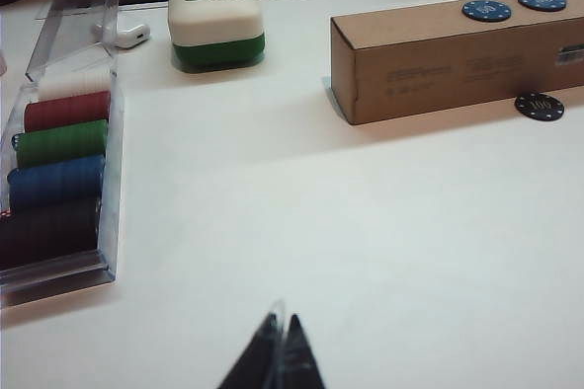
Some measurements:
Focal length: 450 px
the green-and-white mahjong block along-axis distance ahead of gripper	13.7 inches
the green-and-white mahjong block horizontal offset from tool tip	3.6 inches left
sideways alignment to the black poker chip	7.4 inches right
